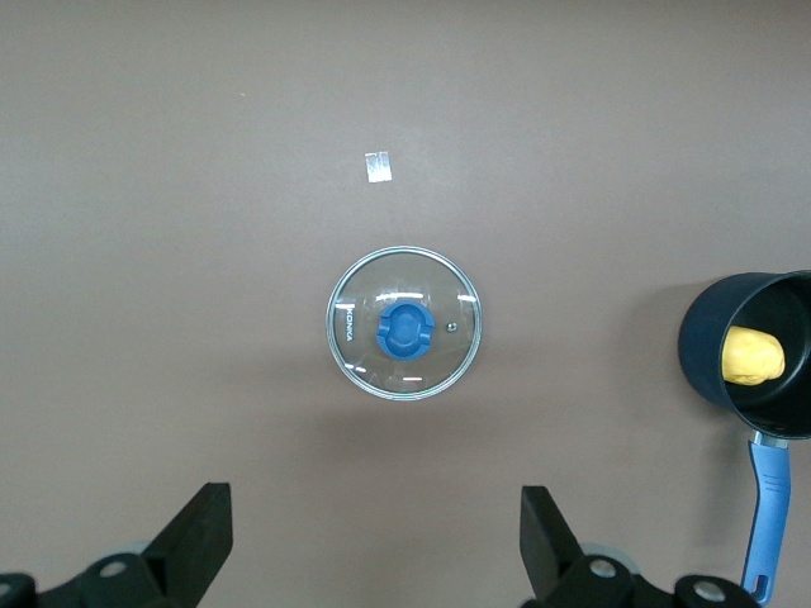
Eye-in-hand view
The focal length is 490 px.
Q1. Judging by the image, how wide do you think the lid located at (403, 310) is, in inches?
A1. Approximately 7 inches.

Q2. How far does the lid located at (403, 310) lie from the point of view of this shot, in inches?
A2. Approximately 21 inches.

